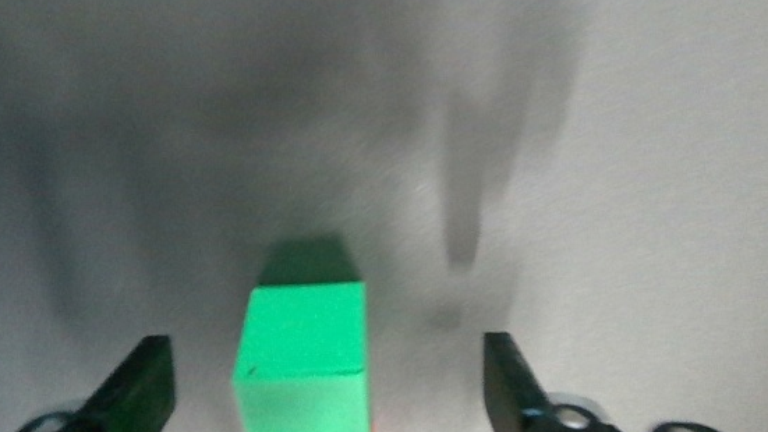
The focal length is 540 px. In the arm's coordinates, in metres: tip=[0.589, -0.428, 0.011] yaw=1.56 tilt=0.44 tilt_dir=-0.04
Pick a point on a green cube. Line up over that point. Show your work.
Green cube: pixel (304, 368)
Where the gripper would land: (330, 370)
Error right in the image ~ -0.004 m
Error up in the image ~ 0.023 m
Image right, in the arm's axes = (cos(yaw), sin(yaw)) = (cos(1.56), sin(1.56)) = (0.011, 1.000)
Image up, in the arm's axes = (-sin(yaw), cos(yaw)) = (-1.000, 0.011)
Move = error right * image right + error up * image up = -0.004 * (0.011, 1.000) + 0.023 * (-1.000, 0.011) = (-0.023, -0.004) m
Goal = tip + move = (0.589, -0.428) + (-0.023, -0.004) = (0.566, -0.432) m
Length of the move = sqrt((-0.023)**2 + (-0.004)**2) = 0.023 m
Lined up before moving (within 0.02 m)? 0.023 >= 0.02, so no
